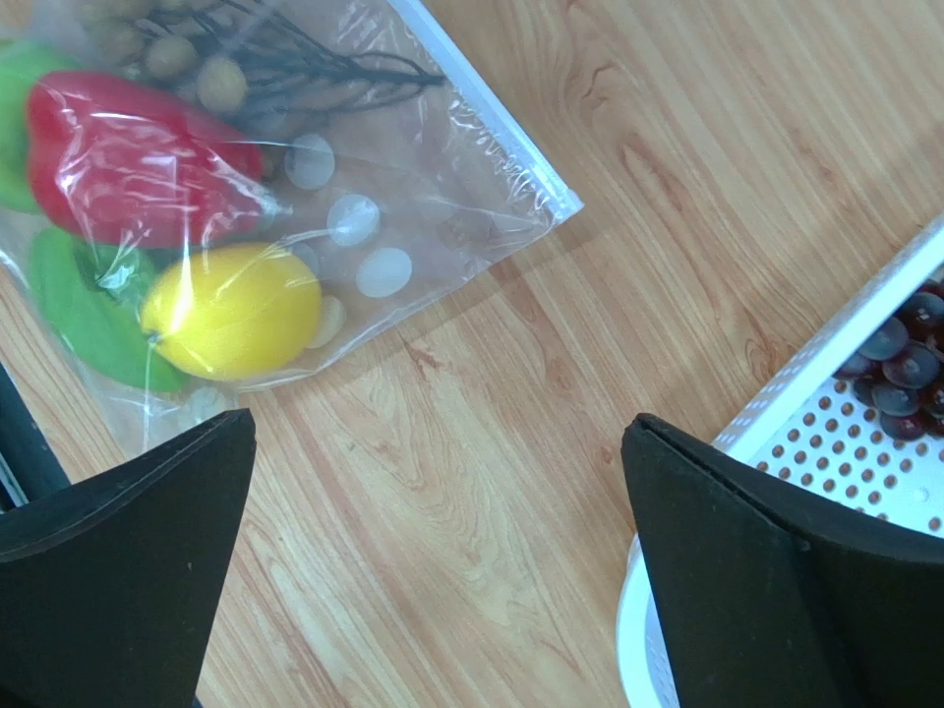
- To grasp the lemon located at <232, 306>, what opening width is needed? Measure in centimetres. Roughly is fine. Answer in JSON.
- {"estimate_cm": 8}
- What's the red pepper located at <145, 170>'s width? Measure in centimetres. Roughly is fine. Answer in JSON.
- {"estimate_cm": 10}
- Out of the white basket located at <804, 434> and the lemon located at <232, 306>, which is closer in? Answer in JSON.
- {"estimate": "lemon"}
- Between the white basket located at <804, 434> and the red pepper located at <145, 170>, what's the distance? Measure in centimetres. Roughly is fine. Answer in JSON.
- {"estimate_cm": 35}
